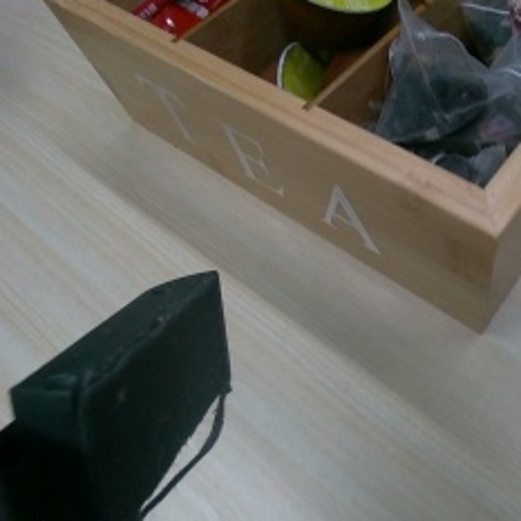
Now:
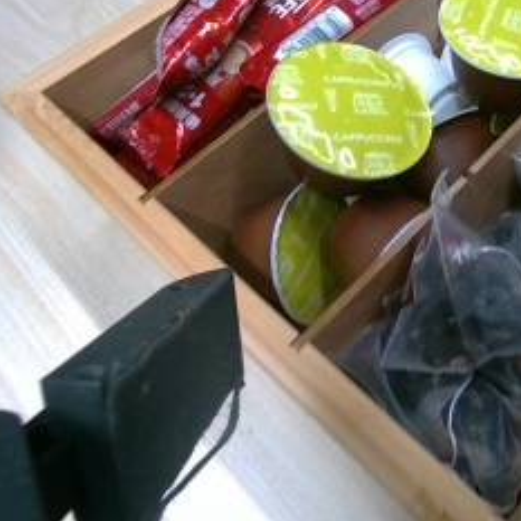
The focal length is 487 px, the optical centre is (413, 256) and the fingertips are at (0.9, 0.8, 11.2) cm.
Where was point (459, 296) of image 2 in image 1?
[426, 64]
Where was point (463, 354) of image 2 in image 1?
[435, 125]
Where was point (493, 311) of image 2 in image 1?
[454, 74]
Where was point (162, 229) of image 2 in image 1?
[192, 56]
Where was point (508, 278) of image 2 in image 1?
[463, 61]
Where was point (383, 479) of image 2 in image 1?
[377, 172]
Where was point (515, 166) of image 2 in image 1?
[462, 13]
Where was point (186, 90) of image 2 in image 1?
out of view
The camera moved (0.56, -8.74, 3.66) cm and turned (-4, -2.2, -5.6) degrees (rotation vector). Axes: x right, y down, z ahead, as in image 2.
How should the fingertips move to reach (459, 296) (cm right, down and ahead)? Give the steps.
In image 1: (426, 64)
Lens distortion: small
With the camera's turn undone = (426, 64) rotated by (4, 2.2, 5.6) degrees = (466, 26)
Parallax in y = 26 - 296 = -270 px
Pixels from centre = 26 - 256 = -230 px
Depth = (focal length × move down - pixels from centre × move ahead) / parallax = (487 × (-8.74) - (-230) × 3.66) / (-270) = (-4256.38 - (-841.8)) / (-270) = -3414.58 / (-270) = 12.6 cm
Right of the camera = (x - centre x) × depth / focal length = (459 - 413) × 12.6 / 487 = 1.2 cm
Down from the camera = (y - centre y) × depth / focal length = (296 - 256) × 12.6 / 487 = 1.0 cm
Offset = (right, down, depth) - fingertips = (1.2, 1.0, 12.6) - (0.9, 0.8, 11.2) = (0.3, 0.2, 1.4) cm
Between the fingers? maybe
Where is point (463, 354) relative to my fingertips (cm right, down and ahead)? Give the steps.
In image 1: (435, 125)
Lens distortion: small
With the camera's turn undone = (435, 125) rotated by (4, 2.2, 5.6) degrees = (469, 91)
Parallax in y = 91 - 354 = -263 px
Pixels from centre = 91 - 256 = -165 px
Depth = (focal length × move down - pixels from centre × move ahead) / parallax = (487 × (-8.74) - (-165) × 3.66) / (-263) = (-4256.38 - (-603.9)) / (-263) = -3652.48 / (-263) = 13.9 cm
Right of the camera = (x - centre x) × depth / focal length = (463 - 413) × 13.9 / 487 = 1.4 cm
Down from the camera = (y - centre y) × depth / focal length = (354 - 256) × 13.9 / 487 = 2.8 cm
Offset = (right, down, depth) - fingertips = (1.4, 2.8, 13.9) - (0.9, 0.8, 11.2) = (0.5, 2.0, 2.7) cm
Between the fingers? no
